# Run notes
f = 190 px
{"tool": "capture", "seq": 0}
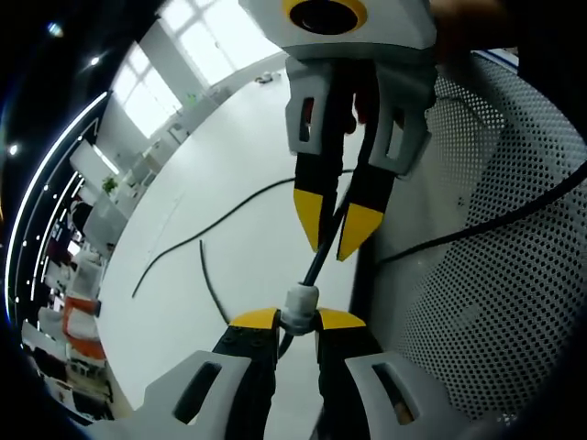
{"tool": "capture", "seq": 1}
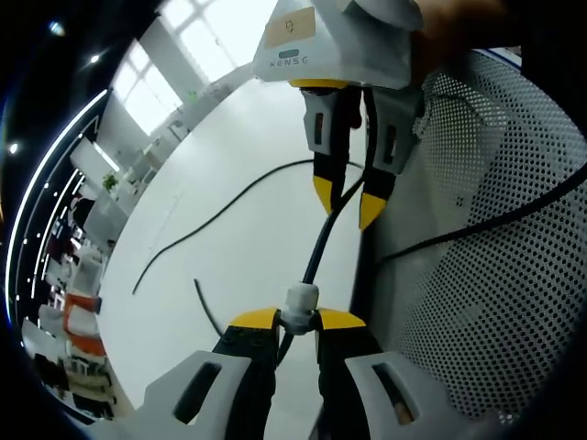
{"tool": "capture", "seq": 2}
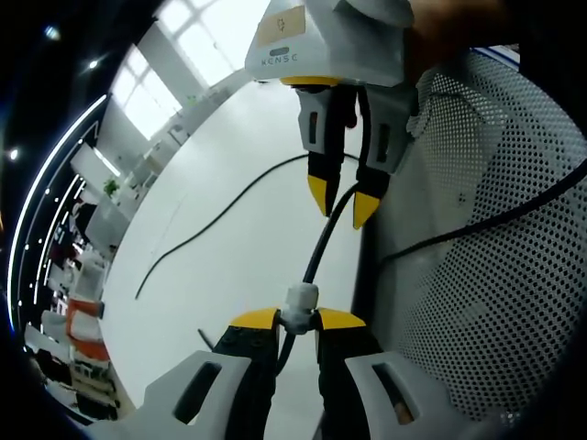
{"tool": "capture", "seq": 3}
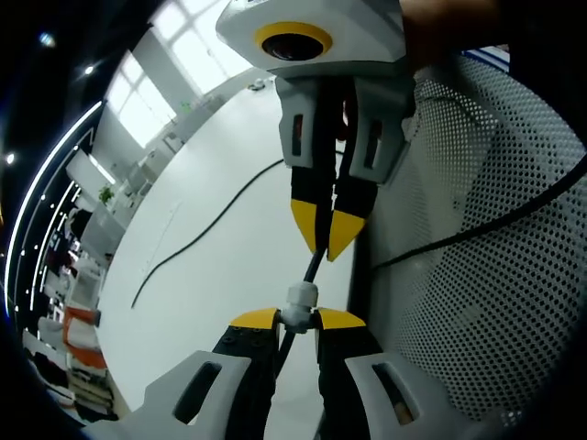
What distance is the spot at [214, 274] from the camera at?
33.4 cm
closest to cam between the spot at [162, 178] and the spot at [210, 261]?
the spot at [210, 261]
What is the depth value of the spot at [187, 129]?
127.4 cm
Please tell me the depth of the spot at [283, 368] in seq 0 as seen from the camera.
19.3 cm
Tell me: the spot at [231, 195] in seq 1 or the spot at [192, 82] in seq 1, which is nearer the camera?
the spot at [231, 195] in seq 1
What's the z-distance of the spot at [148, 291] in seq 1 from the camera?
38.0 cm
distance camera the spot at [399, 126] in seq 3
7.7 cm
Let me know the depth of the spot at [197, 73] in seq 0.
181.6 cm
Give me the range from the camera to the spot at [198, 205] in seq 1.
47.7 cm
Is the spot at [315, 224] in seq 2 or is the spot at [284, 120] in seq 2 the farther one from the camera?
the spot at [284, 120] in seq 2
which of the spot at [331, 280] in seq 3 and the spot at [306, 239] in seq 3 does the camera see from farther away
the spot at [331, 280] in seq 3
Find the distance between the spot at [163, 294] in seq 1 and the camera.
35.0 cm
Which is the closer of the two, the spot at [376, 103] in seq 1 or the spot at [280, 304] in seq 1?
the spot at [376, 103] in seq 1
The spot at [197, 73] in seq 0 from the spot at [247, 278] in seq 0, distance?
288.4 cm
